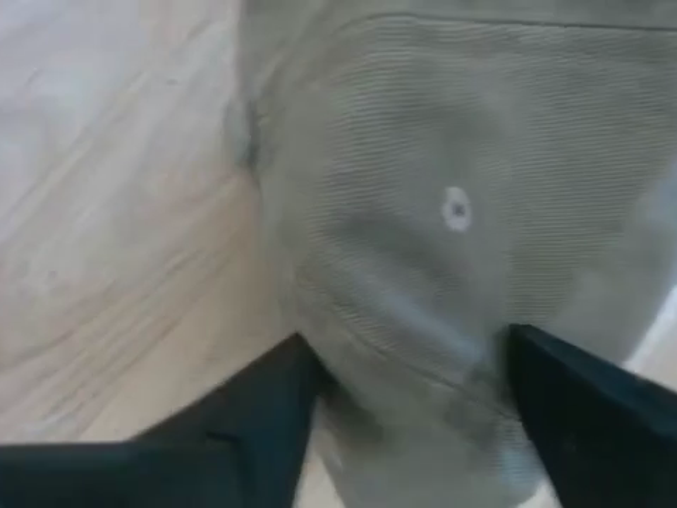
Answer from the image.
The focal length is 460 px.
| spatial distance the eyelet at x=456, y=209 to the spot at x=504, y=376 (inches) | 1.6 |
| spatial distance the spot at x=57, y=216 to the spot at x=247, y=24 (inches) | 2.8 |
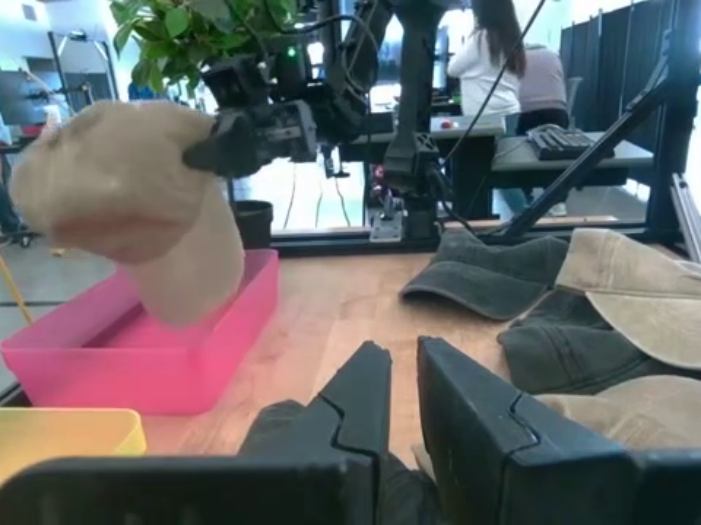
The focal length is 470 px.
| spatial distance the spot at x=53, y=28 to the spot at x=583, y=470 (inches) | 215.8 |
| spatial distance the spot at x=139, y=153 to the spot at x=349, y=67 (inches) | 12.9 |
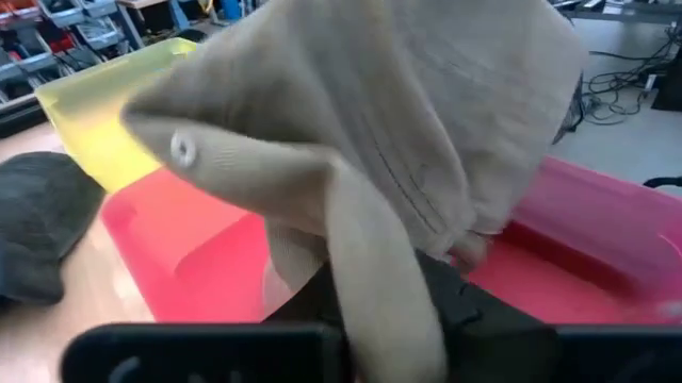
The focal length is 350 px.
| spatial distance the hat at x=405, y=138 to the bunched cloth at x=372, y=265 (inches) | 2.7 |
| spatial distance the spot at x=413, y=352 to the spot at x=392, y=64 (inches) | 3.5 |
